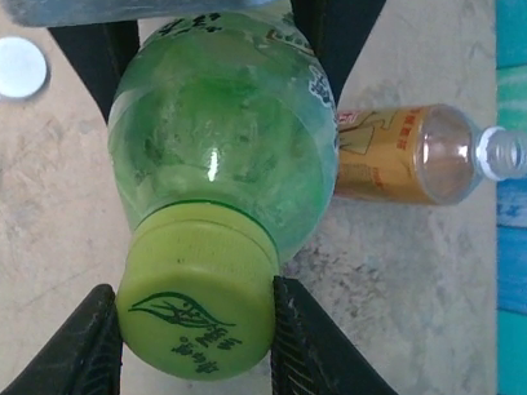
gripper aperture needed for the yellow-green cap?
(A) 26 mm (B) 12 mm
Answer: A
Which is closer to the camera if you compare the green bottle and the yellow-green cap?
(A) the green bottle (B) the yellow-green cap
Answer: B
